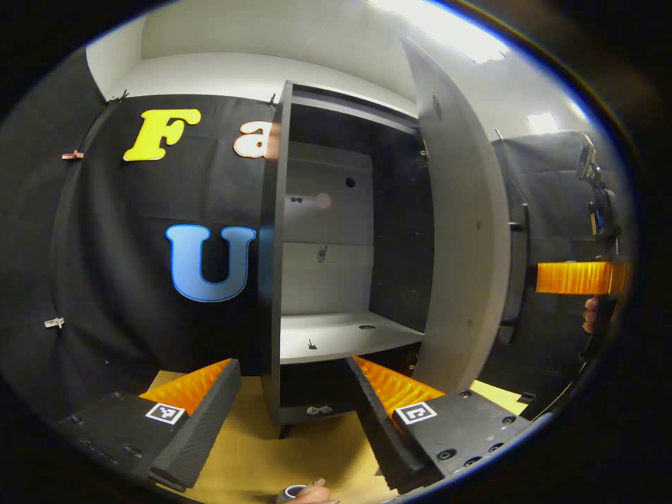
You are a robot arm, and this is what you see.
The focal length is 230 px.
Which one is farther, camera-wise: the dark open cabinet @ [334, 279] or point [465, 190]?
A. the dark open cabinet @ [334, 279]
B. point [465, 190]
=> A
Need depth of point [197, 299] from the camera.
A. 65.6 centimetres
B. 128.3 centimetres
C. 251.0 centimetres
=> A
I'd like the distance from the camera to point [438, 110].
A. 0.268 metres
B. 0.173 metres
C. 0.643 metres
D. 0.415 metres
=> D
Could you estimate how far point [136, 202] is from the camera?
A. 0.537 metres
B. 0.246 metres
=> A
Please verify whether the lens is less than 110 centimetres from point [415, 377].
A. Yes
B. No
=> A
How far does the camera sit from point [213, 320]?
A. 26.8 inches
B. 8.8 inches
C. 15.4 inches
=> A
